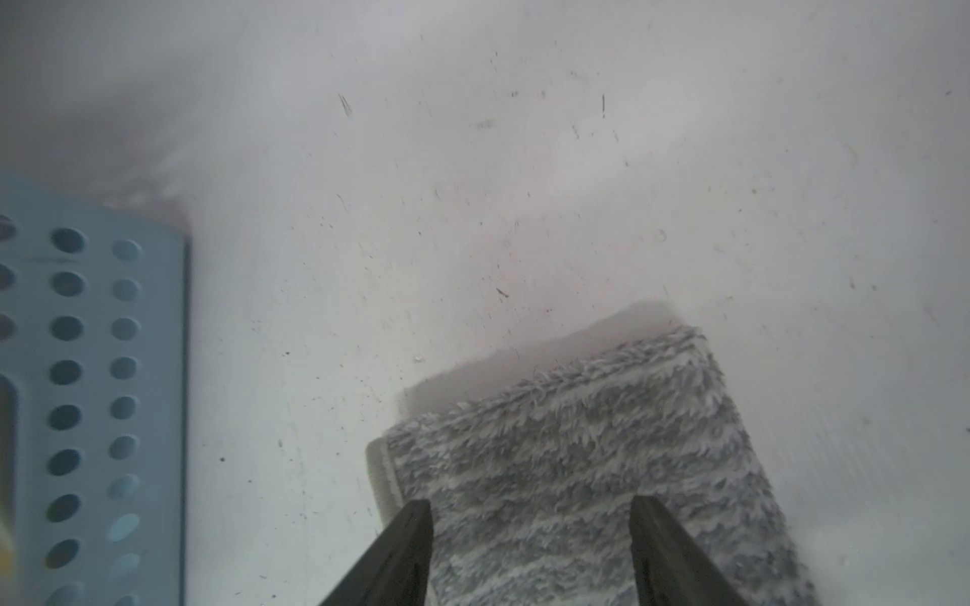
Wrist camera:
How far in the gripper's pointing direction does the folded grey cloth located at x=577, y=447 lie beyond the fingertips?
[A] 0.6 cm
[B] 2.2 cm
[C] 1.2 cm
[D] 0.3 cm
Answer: [B] 2.2 cm
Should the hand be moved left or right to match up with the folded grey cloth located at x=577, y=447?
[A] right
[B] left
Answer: [A] right
